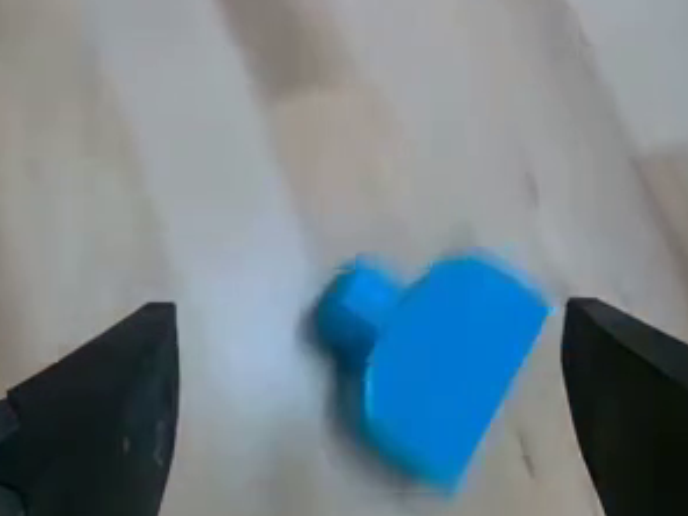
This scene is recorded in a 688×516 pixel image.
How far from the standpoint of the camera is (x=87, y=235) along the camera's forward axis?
0.23 meters

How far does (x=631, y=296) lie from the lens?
0.885 ft

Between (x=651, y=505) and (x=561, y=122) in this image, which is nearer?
(x=651, y=505)

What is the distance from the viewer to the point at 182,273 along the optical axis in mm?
235

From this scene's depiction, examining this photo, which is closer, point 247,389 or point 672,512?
point 672,512

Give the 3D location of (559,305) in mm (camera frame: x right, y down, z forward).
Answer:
(72, 16, 263)

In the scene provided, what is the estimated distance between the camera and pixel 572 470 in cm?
25.1

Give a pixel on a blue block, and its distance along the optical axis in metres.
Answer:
[433, 356], 0.219 metres

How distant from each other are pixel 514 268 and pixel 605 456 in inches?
6.67

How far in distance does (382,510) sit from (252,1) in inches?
6.87

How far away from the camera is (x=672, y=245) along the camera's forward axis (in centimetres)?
27.8

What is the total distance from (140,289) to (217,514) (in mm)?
70

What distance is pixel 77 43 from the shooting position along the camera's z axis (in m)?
0.24

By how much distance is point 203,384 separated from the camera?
0.23 meters

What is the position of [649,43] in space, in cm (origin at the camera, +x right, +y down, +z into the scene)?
(11.8, -8.4, 29.7)

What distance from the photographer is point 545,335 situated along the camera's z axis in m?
0.26

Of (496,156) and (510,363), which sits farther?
(496,156)

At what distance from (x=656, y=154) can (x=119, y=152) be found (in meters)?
0.19
